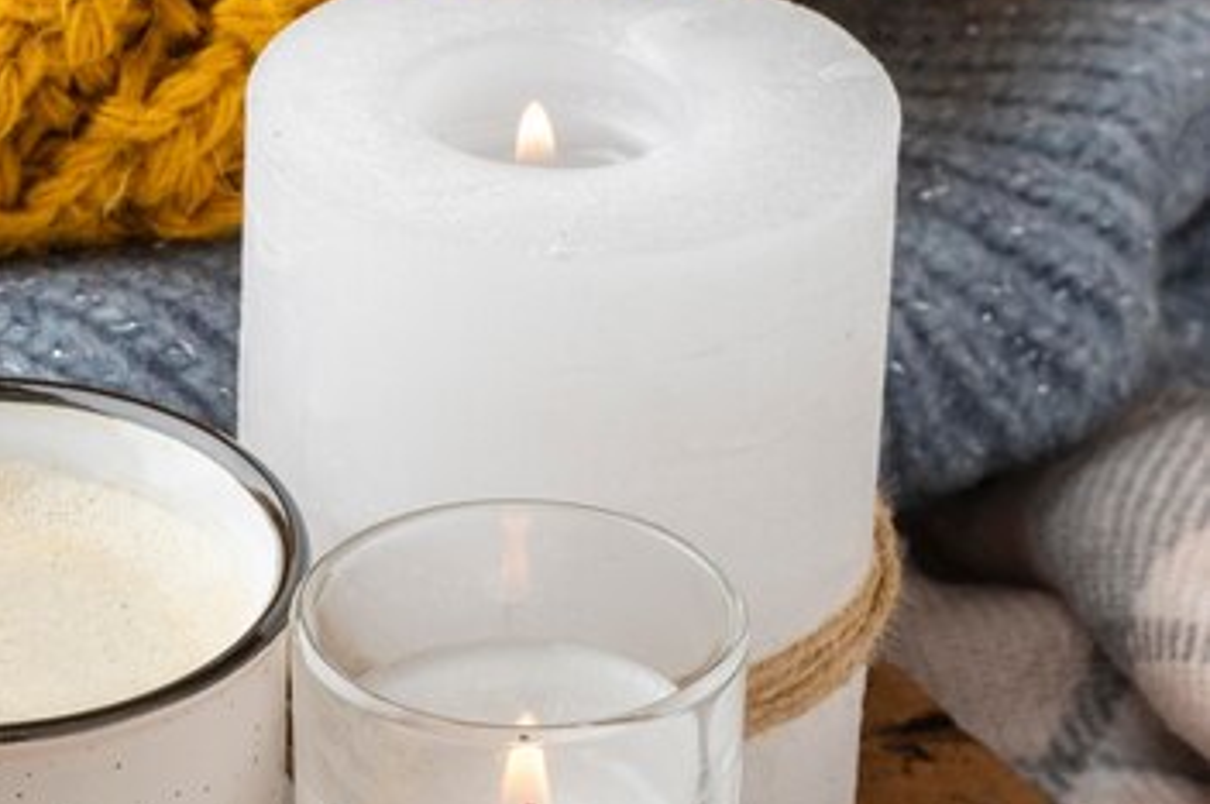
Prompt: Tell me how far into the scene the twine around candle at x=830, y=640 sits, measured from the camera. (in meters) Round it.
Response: It's 0.71m away.

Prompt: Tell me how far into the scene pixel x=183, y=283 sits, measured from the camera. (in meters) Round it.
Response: It's 0.76m away.

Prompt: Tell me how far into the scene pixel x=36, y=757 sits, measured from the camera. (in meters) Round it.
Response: It's 0.65m away.

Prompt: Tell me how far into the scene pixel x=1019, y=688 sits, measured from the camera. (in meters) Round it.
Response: It's 0.82m away.

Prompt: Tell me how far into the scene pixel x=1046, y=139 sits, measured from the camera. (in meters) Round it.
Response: It's 0.81m away.

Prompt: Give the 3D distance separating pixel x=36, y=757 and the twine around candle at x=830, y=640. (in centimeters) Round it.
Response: 12cm

